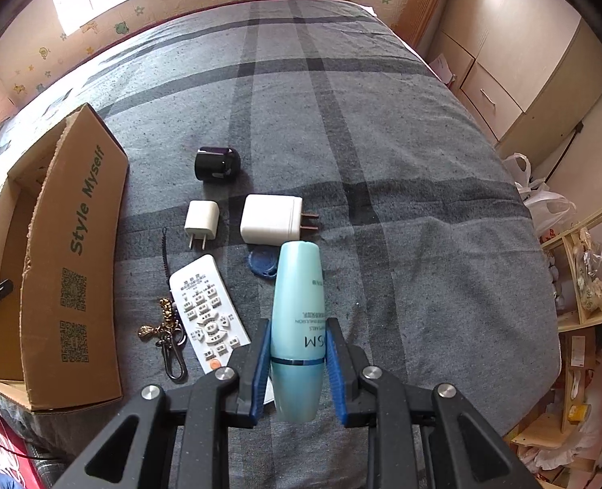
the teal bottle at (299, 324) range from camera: 10.3 cm
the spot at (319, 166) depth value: 25.0 cm
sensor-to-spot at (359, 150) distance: 26.1 cm
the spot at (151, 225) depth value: 22.9 cm
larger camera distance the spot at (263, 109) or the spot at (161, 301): The spot at (263, 109)
